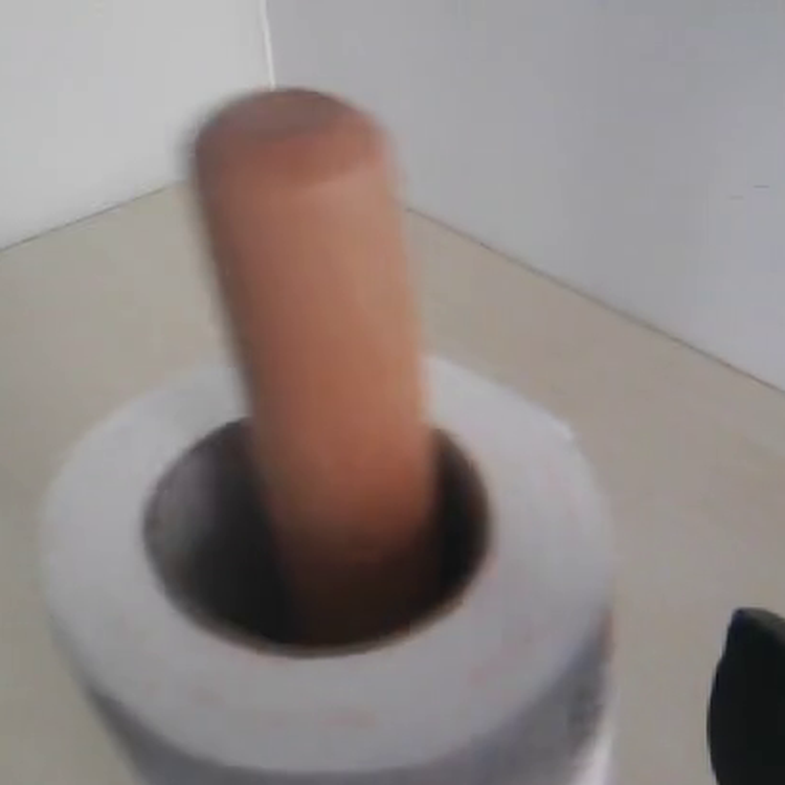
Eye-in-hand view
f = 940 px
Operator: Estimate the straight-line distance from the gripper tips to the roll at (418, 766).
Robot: The roll at (418, 766) is 3.0 cm away.
